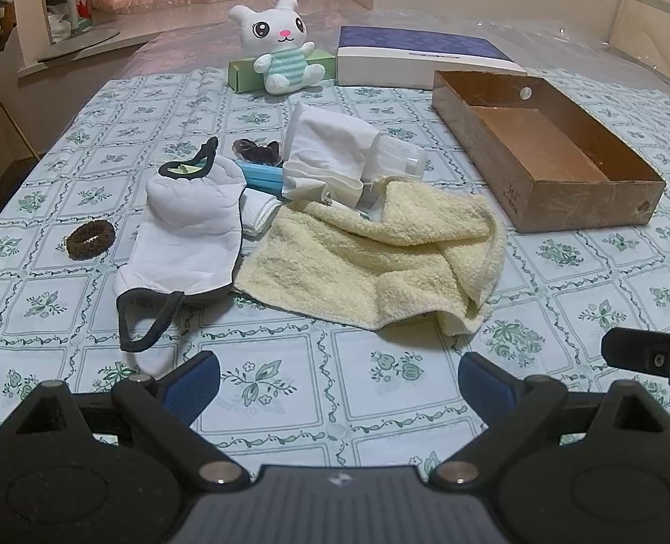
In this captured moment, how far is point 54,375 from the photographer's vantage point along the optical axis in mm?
255

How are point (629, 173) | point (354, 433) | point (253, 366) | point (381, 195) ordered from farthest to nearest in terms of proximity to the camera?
1. point (629, 173)
2. point (381, 195)
3. point (253, 366)
4. point (354, 433)

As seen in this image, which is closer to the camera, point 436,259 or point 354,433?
point 354,433

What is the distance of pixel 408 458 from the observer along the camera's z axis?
0.775 ft

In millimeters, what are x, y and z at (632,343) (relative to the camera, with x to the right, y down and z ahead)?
(133, 33, 143)

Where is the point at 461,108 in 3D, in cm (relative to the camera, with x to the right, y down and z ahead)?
(16.8, -21.7, 49.0)

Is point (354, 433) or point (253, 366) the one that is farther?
point (253, 366)

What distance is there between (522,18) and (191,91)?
1465 mm

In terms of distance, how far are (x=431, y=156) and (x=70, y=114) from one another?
1559mm

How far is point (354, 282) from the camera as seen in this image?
1.077 feet

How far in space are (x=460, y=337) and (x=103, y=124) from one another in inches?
24.45

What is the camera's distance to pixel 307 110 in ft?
1.273

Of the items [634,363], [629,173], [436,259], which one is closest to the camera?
[634,363]

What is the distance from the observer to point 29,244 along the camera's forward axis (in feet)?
1.170

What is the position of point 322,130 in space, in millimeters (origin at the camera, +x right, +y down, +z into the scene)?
(-12, -137, 378)

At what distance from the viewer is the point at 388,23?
3.577 feet

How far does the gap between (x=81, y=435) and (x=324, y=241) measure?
29.3 cm

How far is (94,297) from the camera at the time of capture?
31.3cm

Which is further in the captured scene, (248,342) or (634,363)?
(248,342)

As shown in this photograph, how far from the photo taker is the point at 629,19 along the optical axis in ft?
4.043

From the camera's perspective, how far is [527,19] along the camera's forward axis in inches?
52.53

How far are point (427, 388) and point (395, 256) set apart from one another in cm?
10.7

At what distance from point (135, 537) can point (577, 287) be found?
0.386 meters
